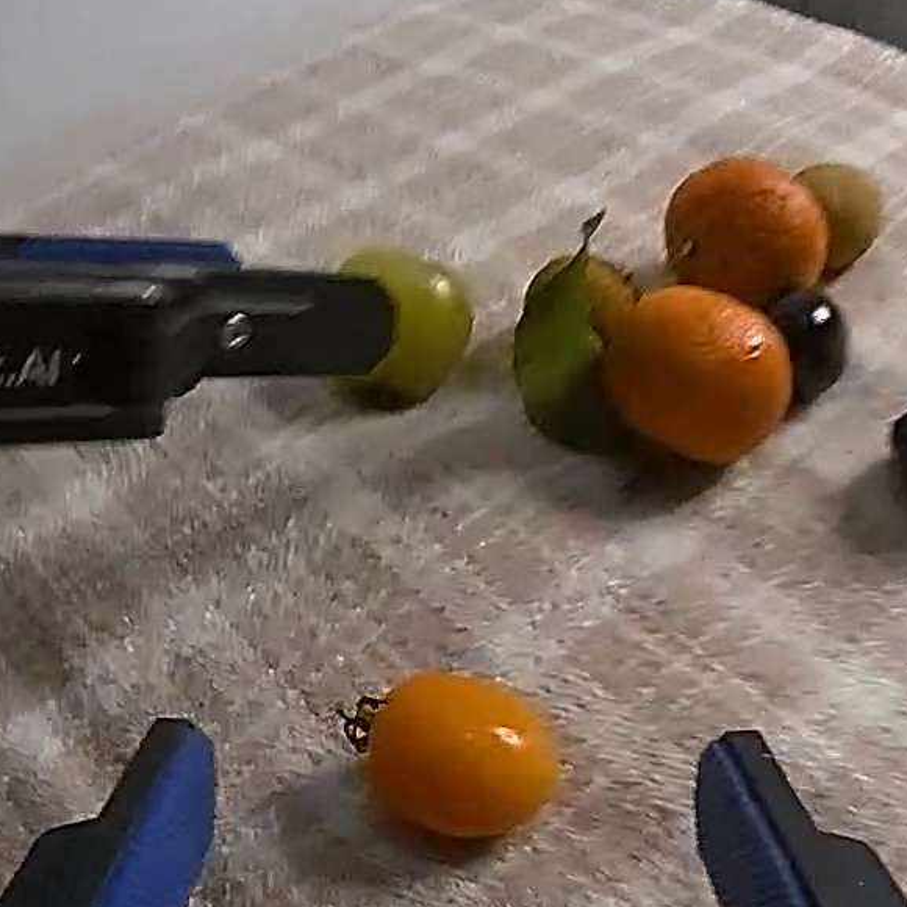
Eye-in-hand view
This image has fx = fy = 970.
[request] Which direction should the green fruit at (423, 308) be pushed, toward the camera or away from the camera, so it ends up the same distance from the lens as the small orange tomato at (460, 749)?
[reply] toward the camera
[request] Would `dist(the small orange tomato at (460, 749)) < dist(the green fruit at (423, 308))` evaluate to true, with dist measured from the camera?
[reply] yes
